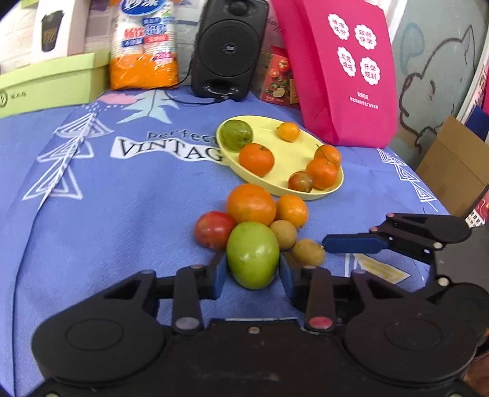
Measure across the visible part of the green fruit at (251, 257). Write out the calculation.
Real size ≈ 4.5 cm
Opposite edges: (246, 288), (257, 222)
Size in pixels = √((257 - 246)² + (288 - 222)²) = 67 px
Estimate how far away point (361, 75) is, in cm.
42.4
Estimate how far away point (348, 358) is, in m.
0.04
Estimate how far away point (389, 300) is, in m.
0.06
